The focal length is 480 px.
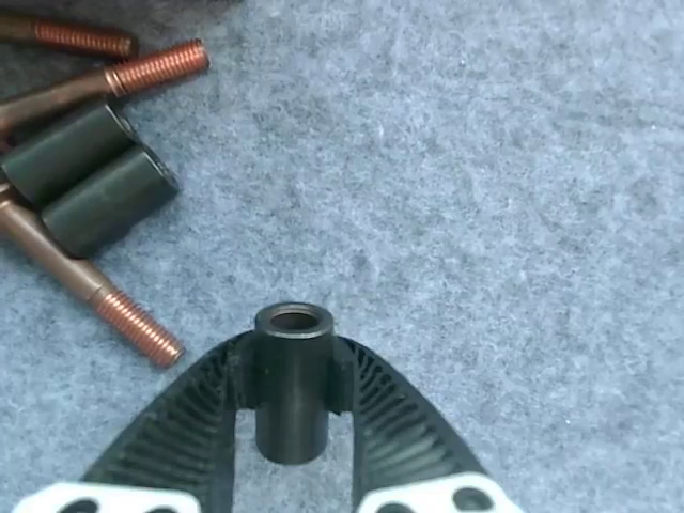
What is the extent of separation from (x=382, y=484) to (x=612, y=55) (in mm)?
146

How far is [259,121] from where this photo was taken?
151 millimetres

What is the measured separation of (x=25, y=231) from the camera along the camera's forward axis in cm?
13.5

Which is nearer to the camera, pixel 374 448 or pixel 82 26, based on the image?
pixel 374 448

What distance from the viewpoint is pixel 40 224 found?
13.6 cm

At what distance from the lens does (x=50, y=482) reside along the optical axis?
141 mm

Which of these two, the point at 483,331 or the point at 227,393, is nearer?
the point at 227,393

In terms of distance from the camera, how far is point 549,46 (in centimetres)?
15.2

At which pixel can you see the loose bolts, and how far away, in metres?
[118, 75], 0.141 metres

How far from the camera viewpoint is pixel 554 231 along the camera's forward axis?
5.92 inches

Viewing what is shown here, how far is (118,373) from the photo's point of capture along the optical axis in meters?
0.144

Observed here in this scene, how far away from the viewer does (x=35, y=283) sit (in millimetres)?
145

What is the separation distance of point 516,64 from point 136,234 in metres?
0.129

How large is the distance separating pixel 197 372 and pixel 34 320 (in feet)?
0.238

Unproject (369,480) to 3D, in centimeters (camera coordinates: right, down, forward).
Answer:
(0.3, 3.7, 8.1)

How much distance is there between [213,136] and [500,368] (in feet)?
0.375

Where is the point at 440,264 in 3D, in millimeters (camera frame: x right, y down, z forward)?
(28, 3, 150)
